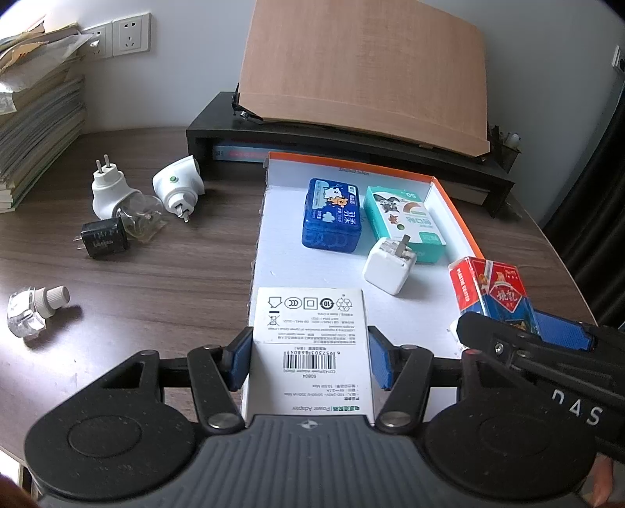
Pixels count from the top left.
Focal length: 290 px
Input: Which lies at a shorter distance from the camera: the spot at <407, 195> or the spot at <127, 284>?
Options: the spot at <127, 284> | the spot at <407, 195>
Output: the spot at <127, 284>
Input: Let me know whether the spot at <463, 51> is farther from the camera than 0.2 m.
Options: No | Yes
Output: Yes
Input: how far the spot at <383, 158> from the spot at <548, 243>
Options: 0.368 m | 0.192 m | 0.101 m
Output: 0.368 m
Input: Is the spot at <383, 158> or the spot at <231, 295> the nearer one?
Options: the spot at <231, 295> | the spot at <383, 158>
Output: the spot at <231, 295>
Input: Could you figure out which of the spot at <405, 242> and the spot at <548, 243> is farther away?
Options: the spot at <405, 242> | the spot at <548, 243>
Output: the spot at <548, 243>
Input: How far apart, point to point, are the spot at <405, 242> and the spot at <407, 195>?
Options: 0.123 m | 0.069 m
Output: 0.123 m
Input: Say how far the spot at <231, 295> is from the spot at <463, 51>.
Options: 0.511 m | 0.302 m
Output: 0.511 m
